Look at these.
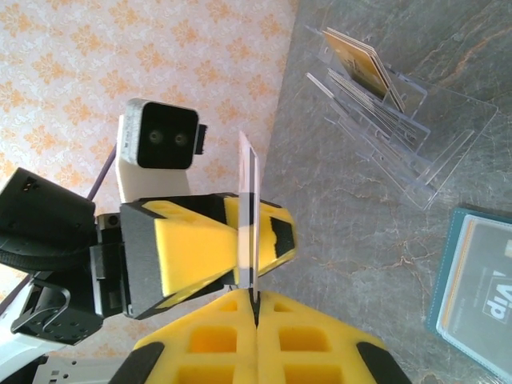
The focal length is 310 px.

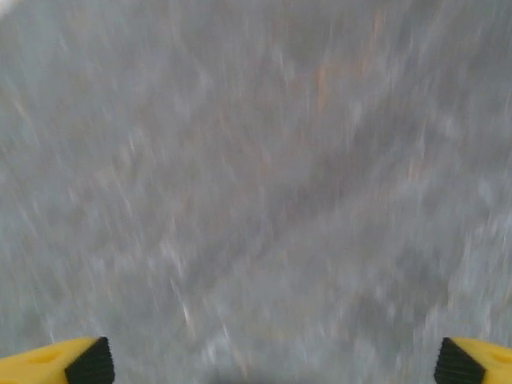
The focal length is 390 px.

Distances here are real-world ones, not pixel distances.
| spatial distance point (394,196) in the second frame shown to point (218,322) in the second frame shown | 5.1 inches |
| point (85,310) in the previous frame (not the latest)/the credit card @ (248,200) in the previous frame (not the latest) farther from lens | point (85,310) in the previous frame (not the latest) |
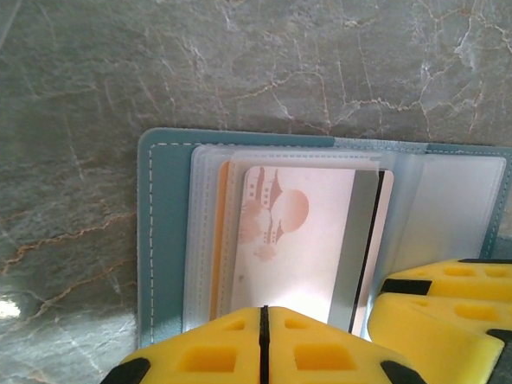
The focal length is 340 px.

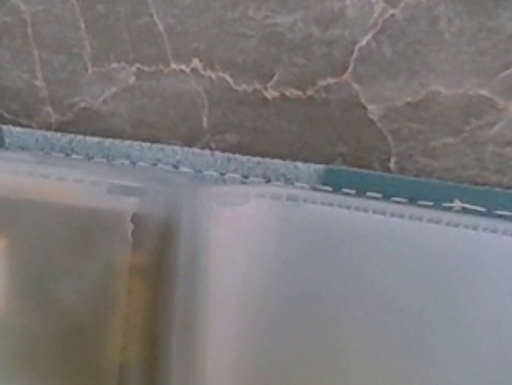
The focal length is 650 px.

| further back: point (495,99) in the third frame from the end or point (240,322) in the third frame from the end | point (240,322) in the third frame from the end |
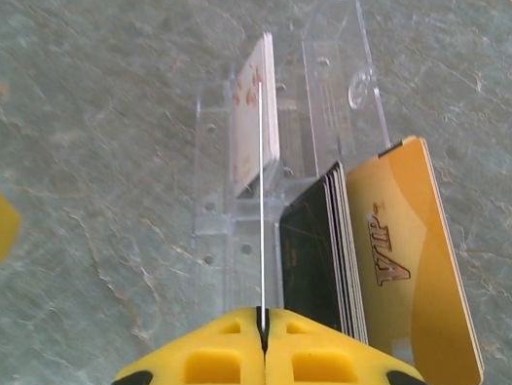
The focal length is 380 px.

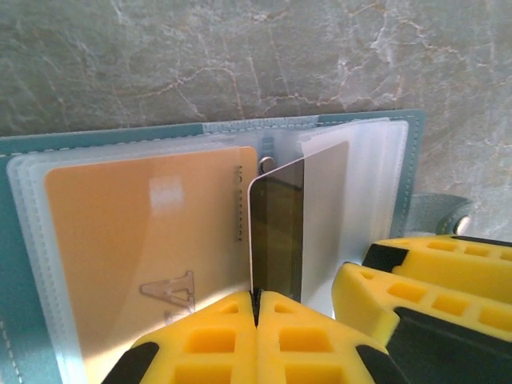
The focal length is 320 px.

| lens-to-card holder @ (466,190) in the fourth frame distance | 3.3 inches |
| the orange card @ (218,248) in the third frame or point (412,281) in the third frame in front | the orange card @ (218,248) in the third frame |
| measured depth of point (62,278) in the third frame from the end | 3.1 inches |
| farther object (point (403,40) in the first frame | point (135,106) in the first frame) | point (403,40) in the first frame |
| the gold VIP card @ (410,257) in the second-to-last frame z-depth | 5.4 inches |
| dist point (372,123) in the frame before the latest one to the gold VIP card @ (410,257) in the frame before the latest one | 6.7 inches |
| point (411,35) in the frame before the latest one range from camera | 12.8 inches |
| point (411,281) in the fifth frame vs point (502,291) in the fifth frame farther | point (502,291) in the fifth frame |
